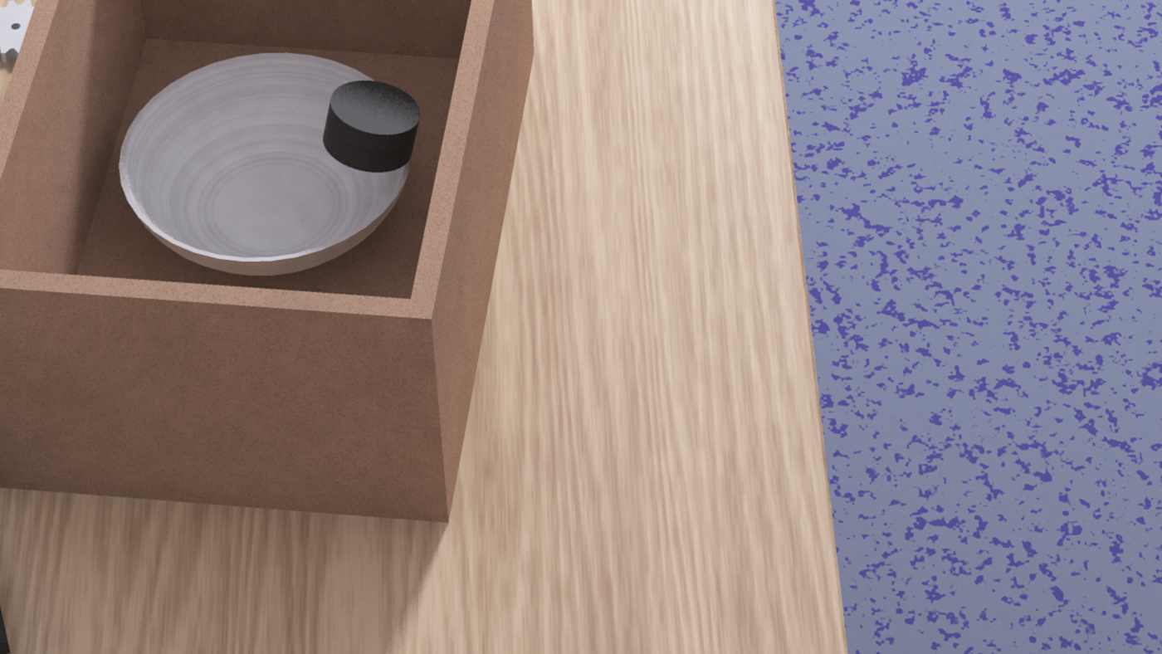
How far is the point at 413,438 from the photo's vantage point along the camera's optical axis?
5.812ft

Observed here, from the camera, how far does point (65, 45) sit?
6.189 ft

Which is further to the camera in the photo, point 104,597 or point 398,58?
point 398,58

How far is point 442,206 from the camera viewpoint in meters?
1.750

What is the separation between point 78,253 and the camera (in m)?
1.952

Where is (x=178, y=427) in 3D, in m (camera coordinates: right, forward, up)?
(-0.219, 1.788, -0.055)

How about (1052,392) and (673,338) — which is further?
(1052,392)

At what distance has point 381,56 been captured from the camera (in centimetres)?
207.0

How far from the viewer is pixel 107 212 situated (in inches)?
78.15

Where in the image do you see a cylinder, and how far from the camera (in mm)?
(371, 126), 1905 mm

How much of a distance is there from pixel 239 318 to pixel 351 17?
389 mm

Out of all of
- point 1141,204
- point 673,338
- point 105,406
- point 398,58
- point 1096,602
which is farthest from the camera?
point 1141,204

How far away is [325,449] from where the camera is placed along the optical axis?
1.787 metres

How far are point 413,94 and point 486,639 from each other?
423 millimetres

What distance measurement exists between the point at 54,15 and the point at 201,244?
0.175 meters

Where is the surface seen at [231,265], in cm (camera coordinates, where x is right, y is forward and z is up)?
(-20.2, 189.5, 3.6)

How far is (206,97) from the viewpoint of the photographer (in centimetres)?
200.1
